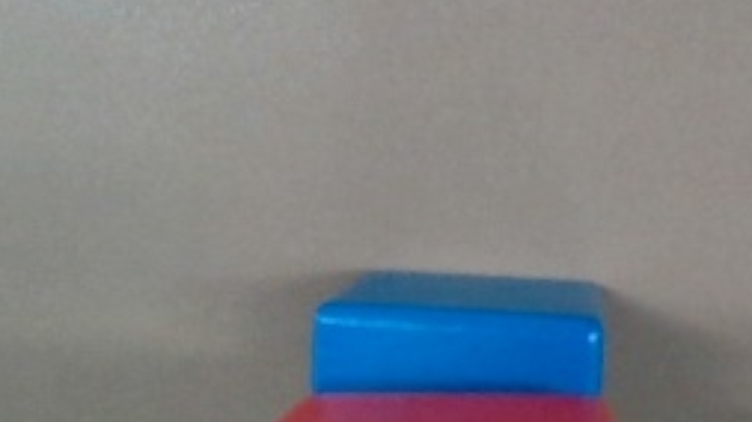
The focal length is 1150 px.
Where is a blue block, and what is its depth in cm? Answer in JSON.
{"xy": [399, 331], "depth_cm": 19.6}
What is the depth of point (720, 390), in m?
0.24
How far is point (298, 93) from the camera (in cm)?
24.0
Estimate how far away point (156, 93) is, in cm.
24.1
